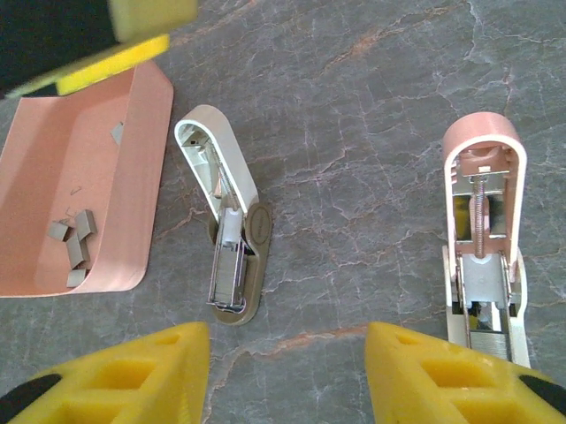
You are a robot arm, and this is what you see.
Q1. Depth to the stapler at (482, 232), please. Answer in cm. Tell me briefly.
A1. Somewhere near 12.8 cm.

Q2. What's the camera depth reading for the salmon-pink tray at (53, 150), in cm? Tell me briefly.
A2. About 29.7 cm.

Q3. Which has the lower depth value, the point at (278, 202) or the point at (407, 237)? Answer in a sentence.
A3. I'd say the point at (407, 237).

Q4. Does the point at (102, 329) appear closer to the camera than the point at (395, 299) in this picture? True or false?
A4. False.

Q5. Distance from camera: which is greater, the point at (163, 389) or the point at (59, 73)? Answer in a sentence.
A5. That's the point at (59, 73).

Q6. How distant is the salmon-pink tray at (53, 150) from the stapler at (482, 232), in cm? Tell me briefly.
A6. Estimated: 32.8 cm.

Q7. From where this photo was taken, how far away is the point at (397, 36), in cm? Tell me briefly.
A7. About 20.6 cm.

